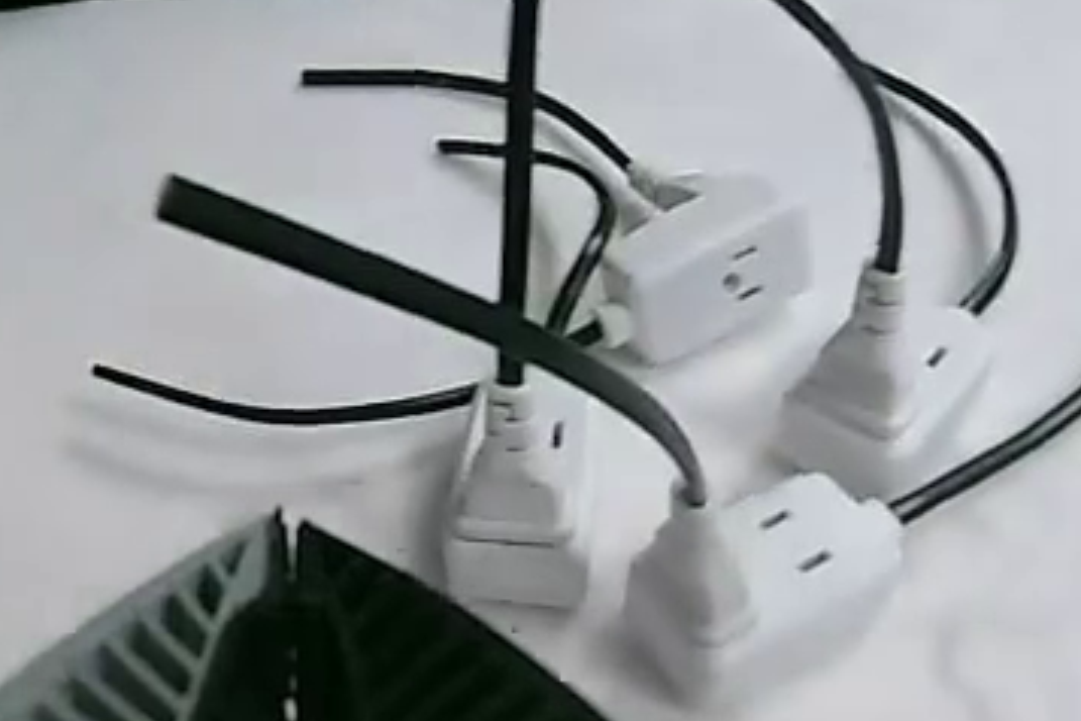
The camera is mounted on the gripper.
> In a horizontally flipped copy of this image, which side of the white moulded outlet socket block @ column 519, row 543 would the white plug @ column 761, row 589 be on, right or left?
left
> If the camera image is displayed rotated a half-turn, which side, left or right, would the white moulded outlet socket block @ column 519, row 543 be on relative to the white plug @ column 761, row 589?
right
